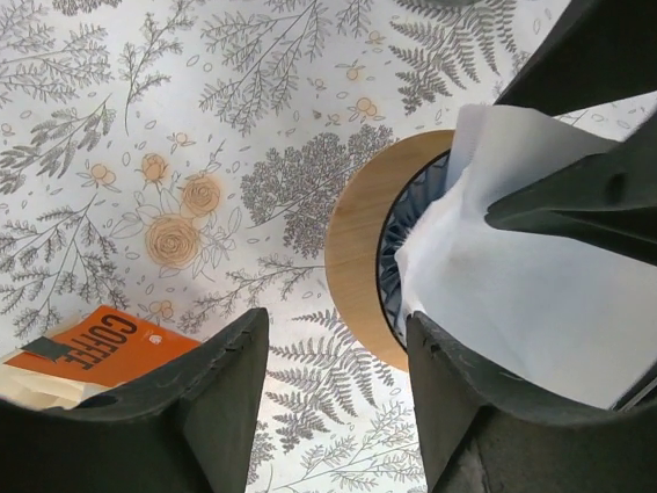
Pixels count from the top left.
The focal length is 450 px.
Taking depth into account, the white coffee filter at pixel (548, 304) and point (52, 82) are 351 millimeters apart.
Point (52, 82) sits 327 millimeters from the camera.
The range from the camera to the white coffee filter at pixel (548, 304) is 188 millimeters.
The camera depth at point (491, 120) is 162 millimeters.
Point (280, 347) has a depth from the camera of 356 millimeters.
Looking through the camera, point (572, 202) is about 125 millimeters away.
The distance of point (280, 347) from point (411, 222) is about 192 millimeters.
The camera's distance to point (499, 393) comes out to 78 millimeters.
